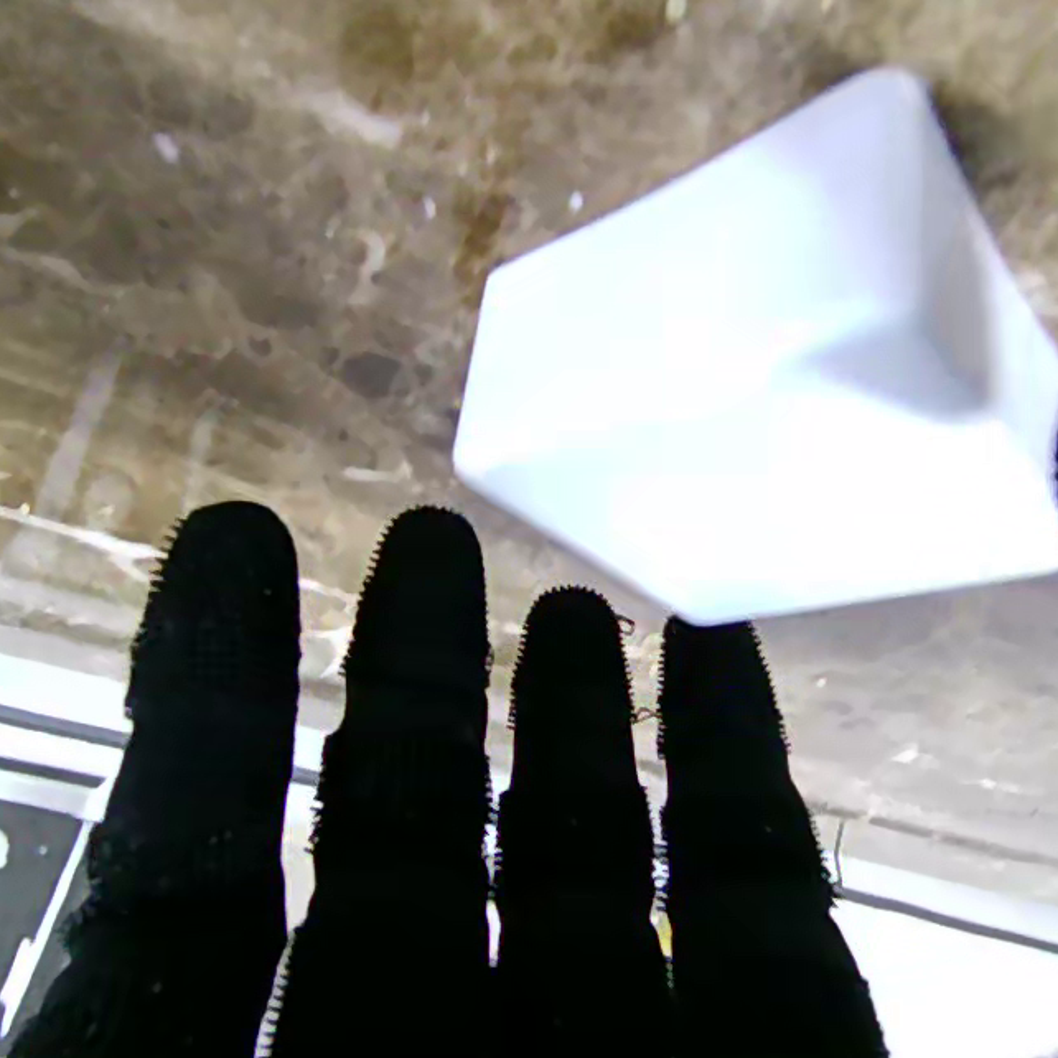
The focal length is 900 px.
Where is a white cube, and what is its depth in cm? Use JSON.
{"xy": [767, 384], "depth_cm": 8.4}
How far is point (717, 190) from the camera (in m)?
0.095
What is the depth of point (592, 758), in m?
0.132
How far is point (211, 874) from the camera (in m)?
0.094
